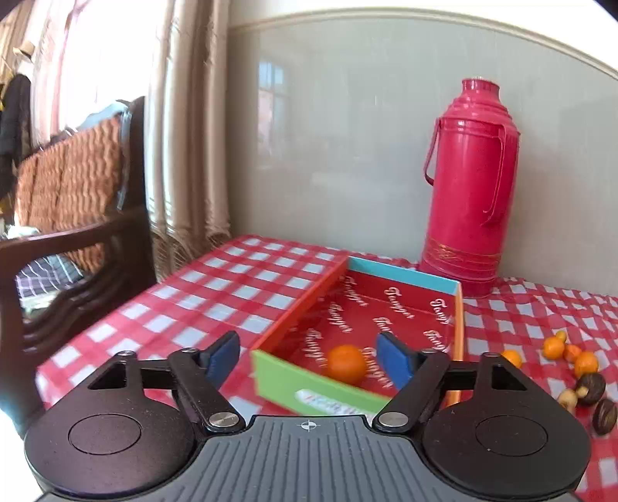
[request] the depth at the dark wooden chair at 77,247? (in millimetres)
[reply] Estimated at 496 millimetres.
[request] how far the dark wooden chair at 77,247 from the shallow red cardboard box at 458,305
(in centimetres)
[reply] 73.4 centimetres or so.
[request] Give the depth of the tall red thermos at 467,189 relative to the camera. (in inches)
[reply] Close to 15.0 inches.
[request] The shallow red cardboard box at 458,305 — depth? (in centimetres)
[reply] Around 32.2 centimetres.
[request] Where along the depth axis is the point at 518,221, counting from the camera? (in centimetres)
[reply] I'd estimate 48.7 centimetres.
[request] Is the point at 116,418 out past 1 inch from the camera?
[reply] Yep.
